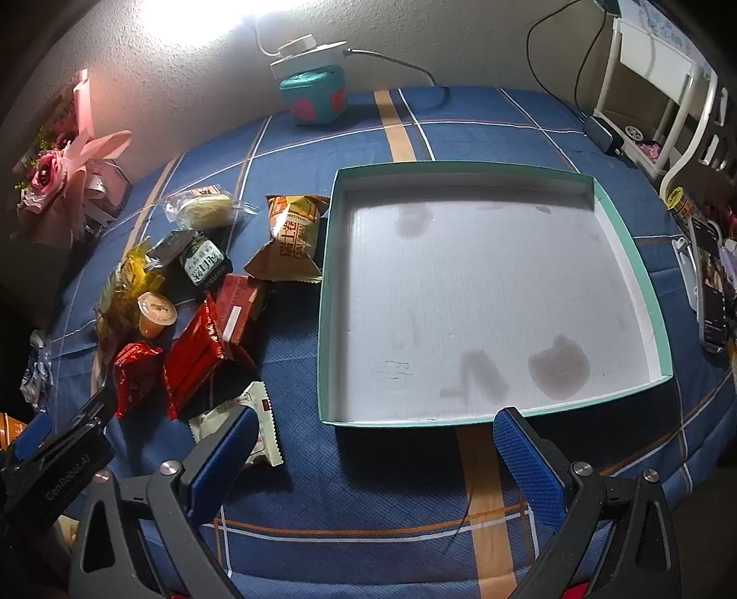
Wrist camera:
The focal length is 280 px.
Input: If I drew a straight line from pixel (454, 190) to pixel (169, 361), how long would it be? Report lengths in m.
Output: 0.324
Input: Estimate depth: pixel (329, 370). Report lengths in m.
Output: 0.196
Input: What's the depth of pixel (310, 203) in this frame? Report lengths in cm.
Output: 24.0
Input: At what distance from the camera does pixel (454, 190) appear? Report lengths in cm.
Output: 25.7
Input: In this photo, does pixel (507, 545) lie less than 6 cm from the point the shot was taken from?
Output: no
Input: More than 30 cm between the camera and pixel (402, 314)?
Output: no
